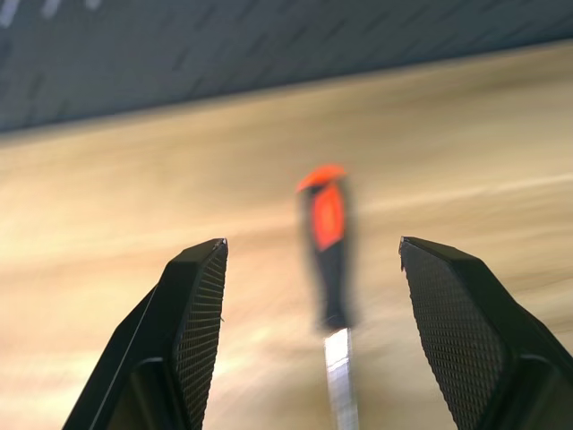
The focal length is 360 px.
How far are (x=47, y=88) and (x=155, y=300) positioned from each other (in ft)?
0.84

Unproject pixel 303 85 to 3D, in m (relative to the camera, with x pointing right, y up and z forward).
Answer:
(0.014, 0.100, 0.270)

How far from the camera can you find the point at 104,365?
0.203ft

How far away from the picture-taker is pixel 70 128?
0.28 metres

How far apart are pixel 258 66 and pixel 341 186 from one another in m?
0.11

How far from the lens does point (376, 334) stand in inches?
7.23

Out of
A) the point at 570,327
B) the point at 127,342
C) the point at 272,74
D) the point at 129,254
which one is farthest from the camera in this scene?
the point at 272,74

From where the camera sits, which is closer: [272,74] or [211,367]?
[211,367]

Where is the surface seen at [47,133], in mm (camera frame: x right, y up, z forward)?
(-190, 65, 278)

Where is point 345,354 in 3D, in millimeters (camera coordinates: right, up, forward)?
(31, -72, 181)

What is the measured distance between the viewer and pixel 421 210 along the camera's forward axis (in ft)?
0.69

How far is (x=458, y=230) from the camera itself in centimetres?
20.4

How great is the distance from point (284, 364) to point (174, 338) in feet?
0.43

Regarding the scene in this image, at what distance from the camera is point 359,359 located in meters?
0.18

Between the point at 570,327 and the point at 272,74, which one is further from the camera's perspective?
the point at 272,74

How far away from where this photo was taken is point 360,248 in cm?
20.5

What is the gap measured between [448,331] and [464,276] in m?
0.01

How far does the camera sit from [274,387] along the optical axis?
0.584 ft

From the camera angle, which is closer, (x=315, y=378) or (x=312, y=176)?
(x=315, y=378)

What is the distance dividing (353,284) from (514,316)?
5.27 inches

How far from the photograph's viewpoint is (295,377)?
17.9cm

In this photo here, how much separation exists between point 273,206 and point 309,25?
122 mm

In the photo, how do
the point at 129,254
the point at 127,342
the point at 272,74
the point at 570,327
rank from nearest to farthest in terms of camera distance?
the point at 127,342
the point at 570,327
the point at 129,254
the point at 272,74
